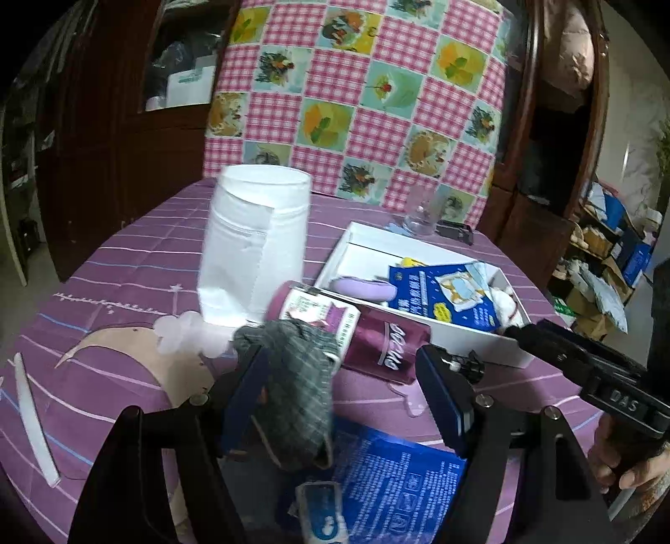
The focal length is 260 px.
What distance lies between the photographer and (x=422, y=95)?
434mm

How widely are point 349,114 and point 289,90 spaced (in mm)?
148

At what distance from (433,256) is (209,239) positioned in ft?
1.088

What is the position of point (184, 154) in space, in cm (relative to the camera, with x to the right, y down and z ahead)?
(-42.8, -34.4, 54.3)

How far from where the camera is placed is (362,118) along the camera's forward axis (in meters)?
0.489

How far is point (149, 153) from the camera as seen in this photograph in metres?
0.525

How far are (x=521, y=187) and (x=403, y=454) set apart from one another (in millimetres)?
778

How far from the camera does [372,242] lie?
1.345ft

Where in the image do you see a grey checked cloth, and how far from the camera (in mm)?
(292,390), 139 mm

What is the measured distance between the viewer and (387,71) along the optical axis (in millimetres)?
407

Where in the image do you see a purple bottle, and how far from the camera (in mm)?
(368,334), 192 mm

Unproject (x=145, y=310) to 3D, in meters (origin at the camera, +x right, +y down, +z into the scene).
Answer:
(-0.213, 0.032, 0.219)

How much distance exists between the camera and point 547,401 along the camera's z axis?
0.661 ft

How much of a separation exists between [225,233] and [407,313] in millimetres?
172

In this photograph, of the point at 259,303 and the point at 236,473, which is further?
the point at 259,303

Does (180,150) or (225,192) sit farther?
(180,150)

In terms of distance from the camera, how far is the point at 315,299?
206 mm

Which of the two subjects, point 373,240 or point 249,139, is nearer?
point 373,240

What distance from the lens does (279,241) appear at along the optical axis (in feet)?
0.660

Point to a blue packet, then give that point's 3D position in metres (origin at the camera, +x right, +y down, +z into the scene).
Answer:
(393, 481), at (0.036, 0.137, 0.133)

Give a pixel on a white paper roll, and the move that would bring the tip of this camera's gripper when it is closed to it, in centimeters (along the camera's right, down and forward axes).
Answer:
(256, 242), offset (-6.5, -6.4, 5.9)
